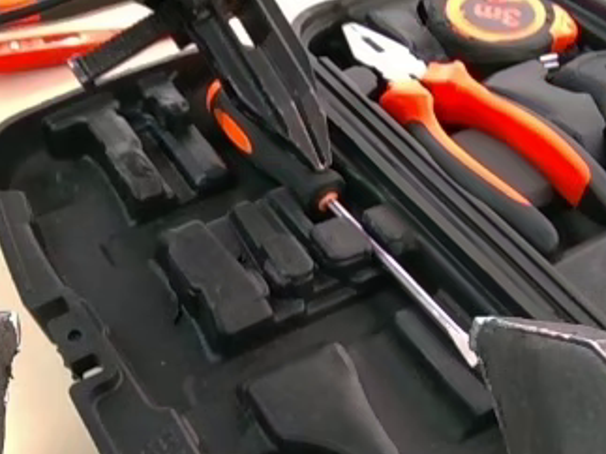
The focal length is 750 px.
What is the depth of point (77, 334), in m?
0.244
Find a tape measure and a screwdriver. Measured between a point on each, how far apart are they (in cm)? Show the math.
Tape measure: at (492, 23), depth ~ 32.9 cm
Screwdriver: at (316, 188), depth ~ 27.9 cm
Gap in the image plane ~ 11.8 cm
Depth gap = 32.9 - 27.9 = 5.0 cm
Total distance = sqrt(gap in the image plane**2 + depth gap**2) = sqrt(11.8**2 + 5.0**2) = 12.8 cm
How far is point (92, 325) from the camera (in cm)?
24.2
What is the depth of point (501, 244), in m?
0.253
